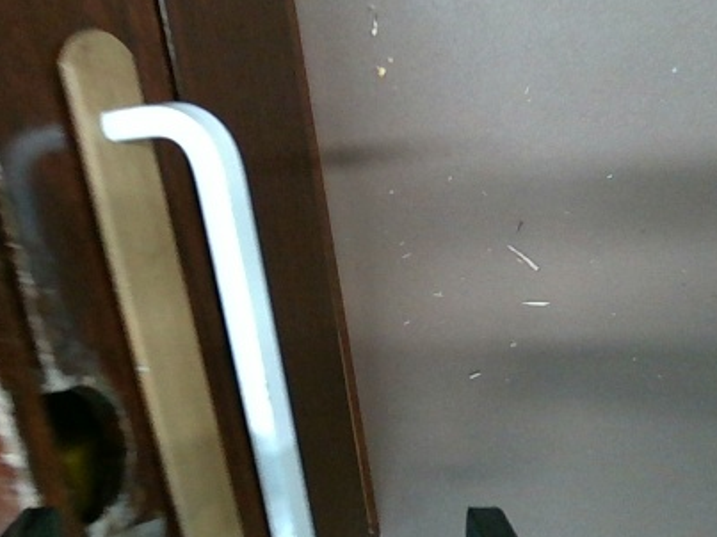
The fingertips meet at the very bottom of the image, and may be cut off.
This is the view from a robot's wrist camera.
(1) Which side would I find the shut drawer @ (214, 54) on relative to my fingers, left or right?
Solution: Pretty sure it's left.
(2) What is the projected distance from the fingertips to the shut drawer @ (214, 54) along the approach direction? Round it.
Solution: 0.08 metres.
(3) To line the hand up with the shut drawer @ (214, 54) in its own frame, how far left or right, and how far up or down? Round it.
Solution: Move 0.02 metres to the left and 0.13 metres up.
